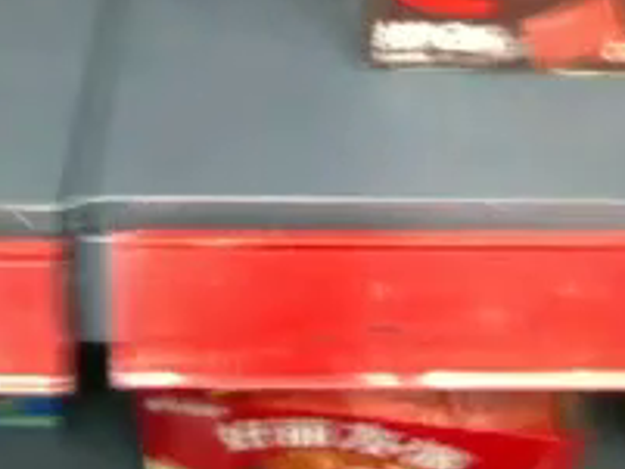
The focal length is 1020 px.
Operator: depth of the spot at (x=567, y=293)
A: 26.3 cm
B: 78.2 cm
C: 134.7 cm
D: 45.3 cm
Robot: A
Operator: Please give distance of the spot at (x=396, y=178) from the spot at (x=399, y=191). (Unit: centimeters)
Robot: 0.6 cm
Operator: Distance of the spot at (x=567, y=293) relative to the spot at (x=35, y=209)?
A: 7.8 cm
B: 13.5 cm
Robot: B
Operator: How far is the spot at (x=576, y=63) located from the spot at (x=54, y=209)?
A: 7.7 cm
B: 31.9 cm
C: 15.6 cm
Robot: C
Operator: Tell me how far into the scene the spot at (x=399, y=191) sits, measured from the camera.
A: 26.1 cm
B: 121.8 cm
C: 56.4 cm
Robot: A
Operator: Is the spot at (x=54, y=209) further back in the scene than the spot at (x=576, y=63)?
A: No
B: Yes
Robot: A
